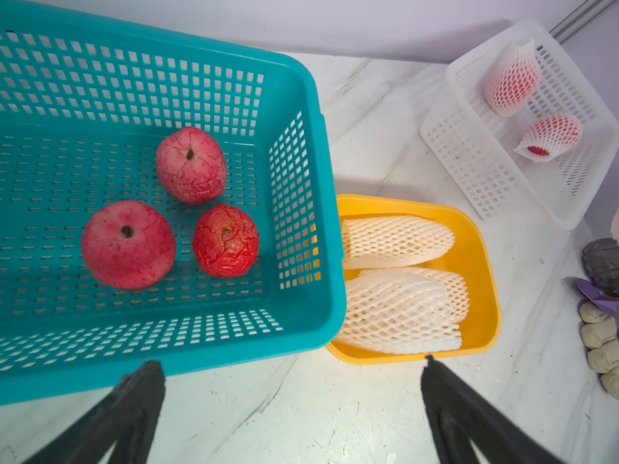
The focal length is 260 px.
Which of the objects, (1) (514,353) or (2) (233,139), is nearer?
(2) (233,139)

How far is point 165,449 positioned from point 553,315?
58.5cm

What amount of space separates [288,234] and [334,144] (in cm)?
17.7

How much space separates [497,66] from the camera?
1.633 ft

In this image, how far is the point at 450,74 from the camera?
14.28 inches

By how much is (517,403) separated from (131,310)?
50.7 cm

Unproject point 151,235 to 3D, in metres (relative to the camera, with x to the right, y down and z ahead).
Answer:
(-0.132, 0.002, 0.210)

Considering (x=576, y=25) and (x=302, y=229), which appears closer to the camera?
(x=302, y=229)

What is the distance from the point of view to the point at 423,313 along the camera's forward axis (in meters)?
0.25

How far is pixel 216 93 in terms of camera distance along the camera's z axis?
0.27 m

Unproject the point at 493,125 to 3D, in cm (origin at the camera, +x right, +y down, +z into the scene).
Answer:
(36.6, -20.1, 54.0)

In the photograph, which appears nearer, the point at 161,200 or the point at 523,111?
the point at 161,200

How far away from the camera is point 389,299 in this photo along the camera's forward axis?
0.26 metres

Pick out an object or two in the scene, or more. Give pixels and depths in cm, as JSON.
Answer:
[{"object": "white basket", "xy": [474, 181], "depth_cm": 41.3}, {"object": "yellow tray", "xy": [489, 280], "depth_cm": 33.7}, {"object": "teal basket", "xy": [318, 160], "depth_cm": 24.4}]

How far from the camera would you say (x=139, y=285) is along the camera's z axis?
0.711 feet

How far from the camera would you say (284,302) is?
27.1cm

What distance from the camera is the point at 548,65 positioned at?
0.51 m

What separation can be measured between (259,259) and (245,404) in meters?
0.14
